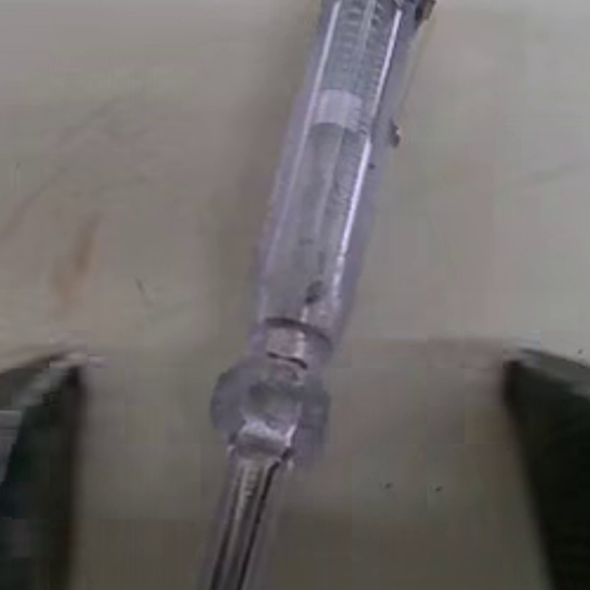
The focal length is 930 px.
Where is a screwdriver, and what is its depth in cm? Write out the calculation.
Position in the image: (272, 400)
Opposite edges: (212, 408), (324, 436)
Apparent span = √((324 - 212)² + (436 - 408)²) = 115 px
True span ≈ 1.2 cm
Distance from the camera = focal length × true span / apparent span = 930 × 1.2 / 115 = 9.7 cm
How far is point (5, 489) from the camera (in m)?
0.075
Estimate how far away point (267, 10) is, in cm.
12.6
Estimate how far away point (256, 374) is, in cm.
9.8
